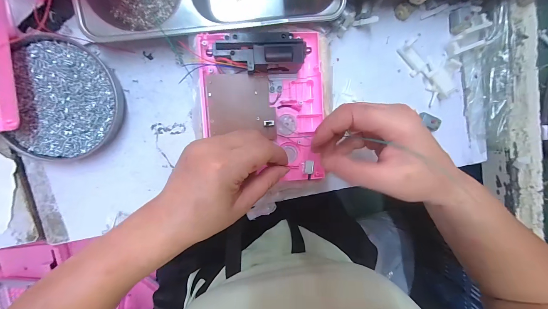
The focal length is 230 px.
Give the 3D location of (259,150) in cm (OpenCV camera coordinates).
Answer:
(-1.2, -0.4, 19.0)

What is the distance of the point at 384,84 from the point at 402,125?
151 millimetres

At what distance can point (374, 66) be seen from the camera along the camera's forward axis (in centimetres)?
30.5

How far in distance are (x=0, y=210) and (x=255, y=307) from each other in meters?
0.330

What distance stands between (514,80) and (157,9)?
454 mm

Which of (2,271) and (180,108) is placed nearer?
(180,108)

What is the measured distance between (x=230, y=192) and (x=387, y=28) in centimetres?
28.6

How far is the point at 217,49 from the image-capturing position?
0.778 feet

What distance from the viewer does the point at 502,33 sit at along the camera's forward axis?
29.6 cm

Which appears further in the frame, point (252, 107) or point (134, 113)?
point (134, 113)

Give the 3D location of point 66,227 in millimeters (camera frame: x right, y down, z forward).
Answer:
(-265, 93, 299)

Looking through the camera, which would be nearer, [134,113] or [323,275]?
[323,275]

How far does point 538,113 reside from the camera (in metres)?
0.312

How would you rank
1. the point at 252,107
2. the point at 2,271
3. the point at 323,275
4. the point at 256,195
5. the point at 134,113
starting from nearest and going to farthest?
the point at 256,195 < the point at 323,275 < the point at 252,107 < the point at 134,113 < the point at 2,271

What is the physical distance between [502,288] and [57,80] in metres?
0.549

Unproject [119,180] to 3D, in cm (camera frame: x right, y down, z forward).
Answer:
(-19.9, 3.4, 30.2)

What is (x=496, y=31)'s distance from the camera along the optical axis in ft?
0.983

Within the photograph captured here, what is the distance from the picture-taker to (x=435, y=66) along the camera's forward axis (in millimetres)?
305

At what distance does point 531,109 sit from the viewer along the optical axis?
312 mm

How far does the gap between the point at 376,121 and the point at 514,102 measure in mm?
269

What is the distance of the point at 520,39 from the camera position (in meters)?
0.298

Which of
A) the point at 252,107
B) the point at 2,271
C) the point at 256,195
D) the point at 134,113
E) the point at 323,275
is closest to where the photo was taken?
the point at 256,195

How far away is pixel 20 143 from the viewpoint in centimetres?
26.4
